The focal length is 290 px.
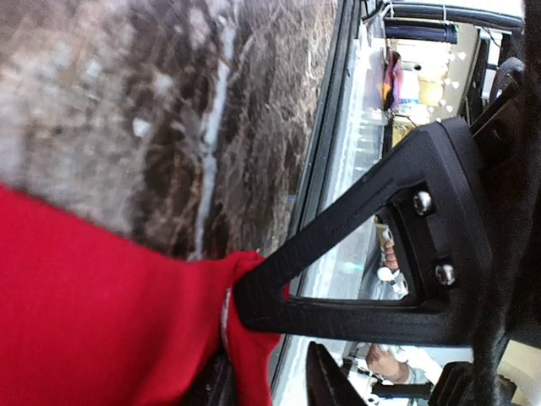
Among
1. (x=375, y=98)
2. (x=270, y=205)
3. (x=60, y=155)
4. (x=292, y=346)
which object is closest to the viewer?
(x=60, y=155)

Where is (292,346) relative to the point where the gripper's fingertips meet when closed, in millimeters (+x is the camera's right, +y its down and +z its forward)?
(17, 43, 87)

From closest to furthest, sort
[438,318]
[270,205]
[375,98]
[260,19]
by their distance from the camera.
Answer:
[438,318] < [260,19] < [270,205] < [375,98]

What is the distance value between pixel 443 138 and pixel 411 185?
1.6 cm

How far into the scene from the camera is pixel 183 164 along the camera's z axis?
0.068m

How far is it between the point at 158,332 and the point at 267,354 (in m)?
0.042

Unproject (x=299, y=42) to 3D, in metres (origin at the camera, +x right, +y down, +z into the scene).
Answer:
(0.017, -0.077, 0.123)

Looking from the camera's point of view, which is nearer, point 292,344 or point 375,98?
point 292,344

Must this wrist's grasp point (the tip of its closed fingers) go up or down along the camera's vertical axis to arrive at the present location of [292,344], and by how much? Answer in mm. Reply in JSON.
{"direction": "down", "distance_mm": 42}

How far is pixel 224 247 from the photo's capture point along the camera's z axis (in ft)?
0.295

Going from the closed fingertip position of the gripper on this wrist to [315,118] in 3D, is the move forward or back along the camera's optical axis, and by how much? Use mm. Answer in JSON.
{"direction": "forward", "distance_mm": 66}

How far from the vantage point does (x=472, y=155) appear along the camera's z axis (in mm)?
64

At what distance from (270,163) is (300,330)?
0.205 feet

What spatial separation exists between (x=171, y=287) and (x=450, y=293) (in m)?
0.072

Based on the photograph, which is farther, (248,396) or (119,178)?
(248,396)

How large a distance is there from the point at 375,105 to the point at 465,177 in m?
0.415

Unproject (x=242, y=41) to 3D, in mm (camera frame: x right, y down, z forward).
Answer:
(-7, -51, 81)

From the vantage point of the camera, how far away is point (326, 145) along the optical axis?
18.5 centimetres

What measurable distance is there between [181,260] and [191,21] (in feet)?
0.198

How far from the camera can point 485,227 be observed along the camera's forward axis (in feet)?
0.198

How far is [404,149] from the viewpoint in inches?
2.88

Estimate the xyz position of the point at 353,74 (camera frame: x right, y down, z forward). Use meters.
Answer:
(0.080, -0.116, 0.233)

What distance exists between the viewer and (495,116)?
60mm

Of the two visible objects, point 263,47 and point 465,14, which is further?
point 465,14

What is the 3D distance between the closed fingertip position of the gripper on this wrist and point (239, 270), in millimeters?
32

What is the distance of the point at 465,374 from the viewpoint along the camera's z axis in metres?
0.075

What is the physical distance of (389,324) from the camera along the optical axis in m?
0.070
